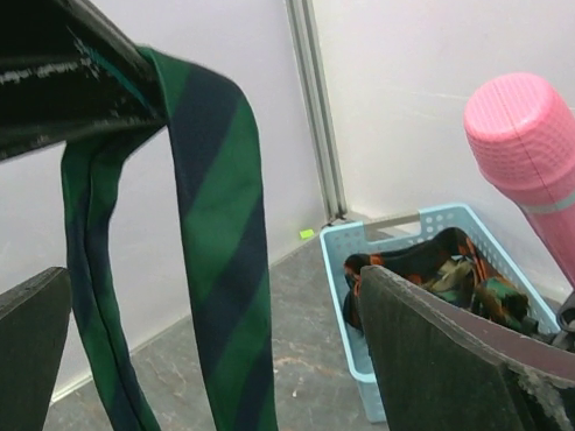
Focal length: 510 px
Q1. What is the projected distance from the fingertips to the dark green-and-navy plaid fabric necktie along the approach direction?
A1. 4.7 centimetres

